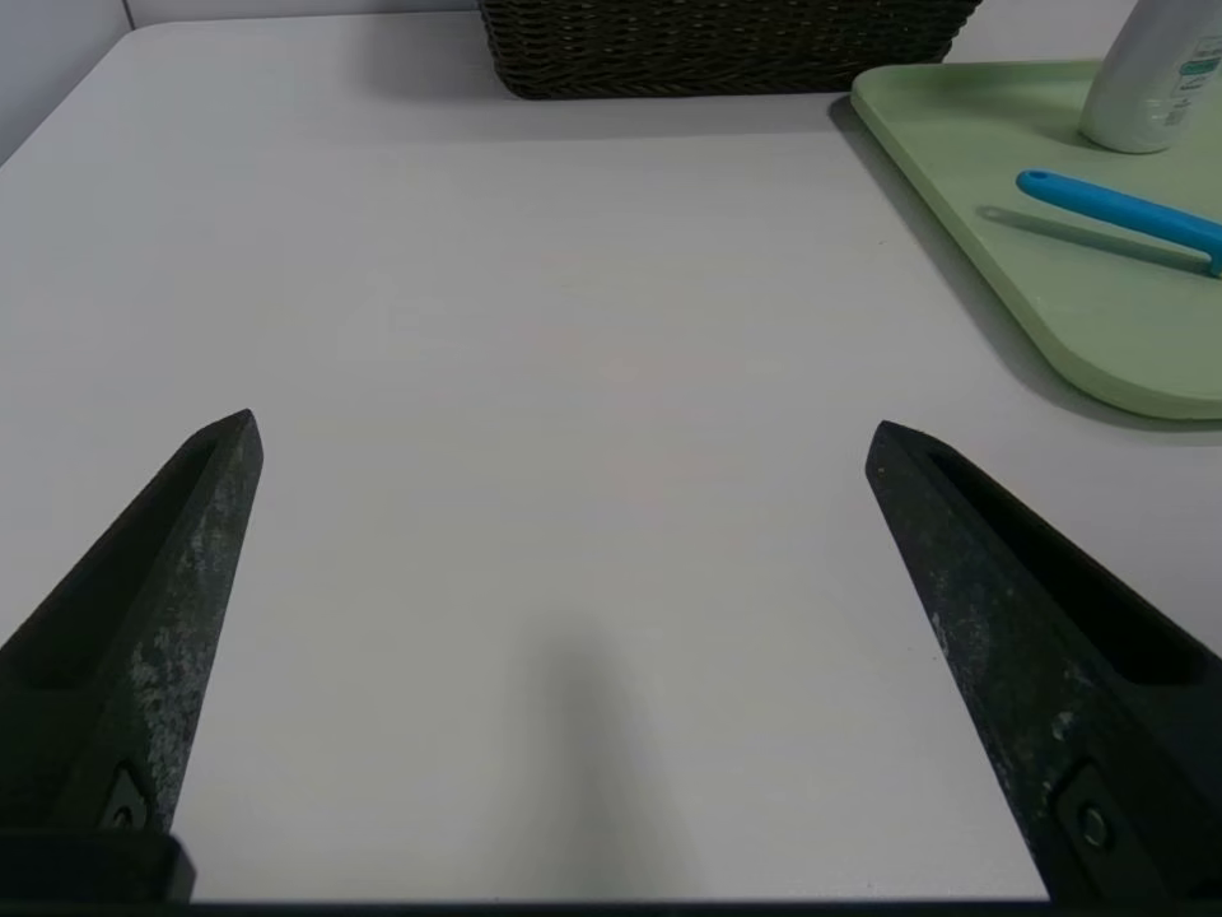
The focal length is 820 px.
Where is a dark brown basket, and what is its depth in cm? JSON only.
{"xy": [582, 49], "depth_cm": 41.1}
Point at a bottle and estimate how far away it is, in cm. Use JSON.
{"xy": [1170, 46], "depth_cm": 34.0}
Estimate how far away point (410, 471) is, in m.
0.245
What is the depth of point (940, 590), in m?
0.105
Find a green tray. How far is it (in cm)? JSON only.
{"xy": [1188, 345], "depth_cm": 27.0}
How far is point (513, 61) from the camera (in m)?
0.421
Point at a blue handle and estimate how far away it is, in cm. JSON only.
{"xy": [1074, 195], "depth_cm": 30.9}
